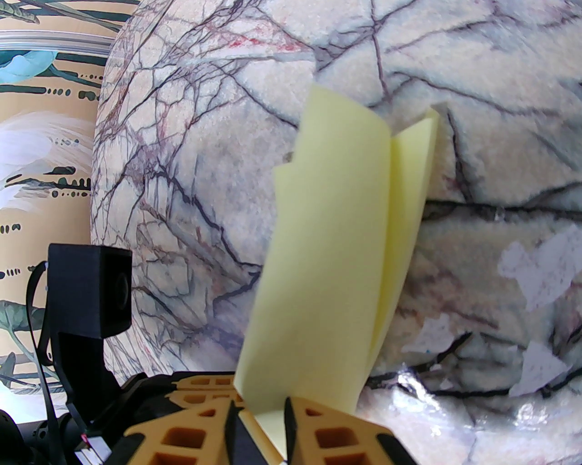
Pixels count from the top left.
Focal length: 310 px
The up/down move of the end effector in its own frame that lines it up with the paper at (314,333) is 1.5cm up.
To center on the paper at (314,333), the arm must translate right.
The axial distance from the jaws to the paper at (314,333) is 1.0cm.
